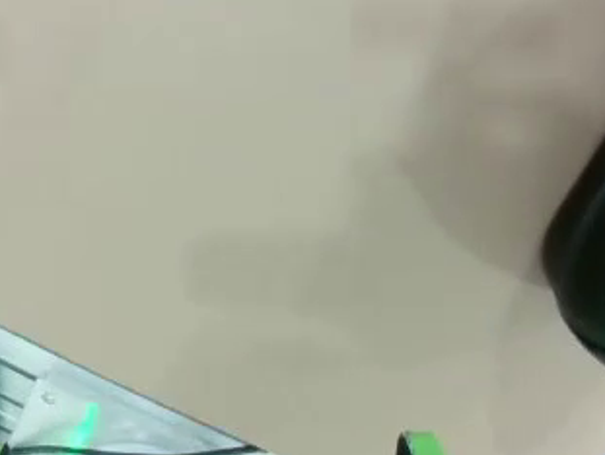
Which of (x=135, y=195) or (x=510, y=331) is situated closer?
(x=135, y=195)

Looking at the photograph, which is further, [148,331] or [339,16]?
[148,331]

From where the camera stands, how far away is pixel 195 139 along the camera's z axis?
0.294 meters

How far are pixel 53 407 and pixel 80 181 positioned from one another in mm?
250

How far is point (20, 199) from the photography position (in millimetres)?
301

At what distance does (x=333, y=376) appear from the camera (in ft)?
1.104

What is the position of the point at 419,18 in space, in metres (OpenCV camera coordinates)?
(0.049, -0.085, 0.279)

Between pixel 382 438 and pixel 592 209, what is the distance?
0.159 metres

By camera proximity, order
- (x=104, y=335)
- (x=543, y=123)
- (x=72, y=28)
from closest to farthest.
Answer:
(x=72, y=28)
(x=543, y=123)
(x=104, y=335)

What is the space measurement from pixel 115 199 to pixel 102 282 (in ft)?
0.138

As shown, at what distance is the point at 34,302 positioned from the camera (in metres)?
0.319

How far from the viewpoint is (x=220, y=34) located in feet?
0.917

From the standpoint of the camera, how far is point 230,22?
0.278 metres

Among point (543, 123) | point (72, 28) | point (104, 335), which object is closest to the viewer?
point (72, 28)

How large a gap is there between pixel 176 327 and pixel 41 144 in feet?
0.345

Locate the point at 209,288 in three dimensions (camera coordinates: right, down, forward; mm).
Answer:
(-42, 28, 319)

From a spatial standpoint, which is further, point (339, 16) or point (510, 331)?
point (510, 331)

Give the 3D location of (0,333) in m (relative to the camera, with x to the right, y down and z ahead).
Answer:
(-0.216, 0.077, 0.473)

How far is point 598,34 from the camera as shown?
28.3 centimetres

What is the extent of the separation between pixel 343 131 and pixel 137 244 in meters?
0.104

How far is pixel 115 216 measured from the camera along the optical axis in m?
0.305

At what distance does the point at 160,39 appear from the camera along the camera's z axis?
27.9cm

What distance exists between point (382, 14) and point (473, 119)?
0.059 metres
